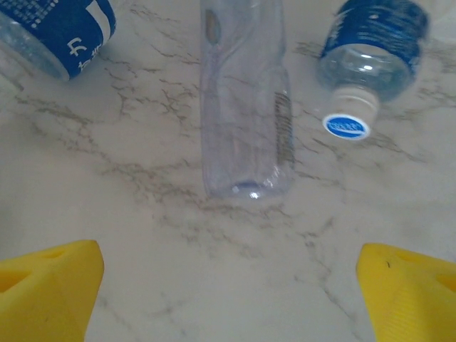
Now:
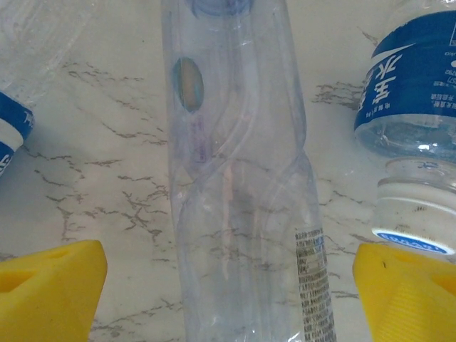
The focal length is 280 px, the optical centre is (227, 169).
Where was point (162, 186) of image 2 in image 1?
[189, 89]
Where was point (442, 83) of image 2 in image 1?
[365, 26]
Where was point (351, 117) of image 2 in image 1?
[317, 64]
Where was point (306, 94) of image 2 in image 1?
[289, 46]
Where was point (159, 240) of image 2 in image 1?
[184, 123]
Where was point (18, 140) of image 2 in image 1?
[108, 36]
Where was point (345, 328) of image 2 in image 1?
[304, 196]
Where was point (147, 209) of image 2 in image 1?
[177, 102]
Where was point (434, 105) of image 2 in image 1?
[361, 38]
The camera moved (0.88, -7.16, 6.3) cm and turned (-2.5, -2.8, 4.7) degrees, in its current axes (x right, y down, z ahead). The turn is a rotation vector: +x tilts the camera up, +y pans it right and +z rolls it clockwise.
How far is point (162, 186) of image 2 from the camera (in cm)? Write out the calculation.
In image 1: (189, 89)
Lens distortion: small
Corrected for the turn = (189, 89) rotated by (2.5, 2.8, -4.7) degrees = (195, 79)
Parallax in y = 79 - 186 = -107 px
Pixels from centre = 79 - 169 = -90 px
Depth = (focal length * move down - pixels from centre * move ahead) / parallax = (280 * (-7.16) - (-90) * 6.3) / (-107) = (-2004.8 - (-567)) / (-107) = -1437.8 / (-107) = 13.4 cm
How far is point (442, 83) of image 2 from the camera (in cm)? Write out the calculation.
In image 1: (365, 26)
Lens distortion: small
Corrected for the turn = (365, 26) rotated by (2.5, 2.8, -4.7) degrees = (373, -6)
Parallax in y = -6 - 83 = -89 px
Pixels from centre = -6 - 169 = -175 px
Depth = (focal length * move down - pixels from centre * move ahead) / parallax = (280 * (-7.16) - (-175) * 6.3) / (-89) = (-2004.8 - (-1102.5)) / (-89) = -902.3 / (-89) = 10.1 cm
